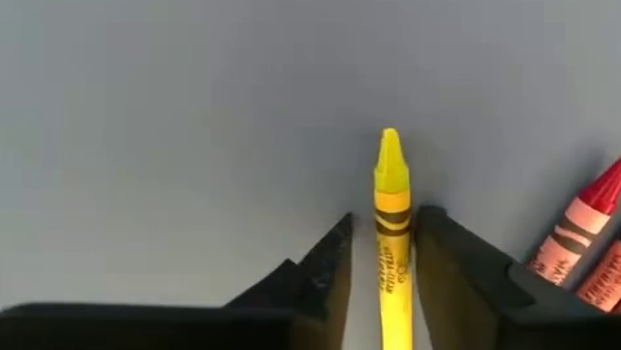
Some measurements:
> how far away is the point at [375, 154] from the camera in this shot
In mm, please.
94
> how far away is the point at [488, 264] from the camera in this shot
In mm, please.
71
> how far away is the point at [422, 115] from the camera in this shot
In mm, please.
89
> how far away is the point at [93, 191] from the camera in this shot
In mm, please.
104
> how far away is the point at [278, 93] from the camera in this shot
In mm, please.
90
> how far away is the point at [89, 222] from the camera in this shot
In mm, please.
108
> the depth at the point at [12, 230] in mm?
111
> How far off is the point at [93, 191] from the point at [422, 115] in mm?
79
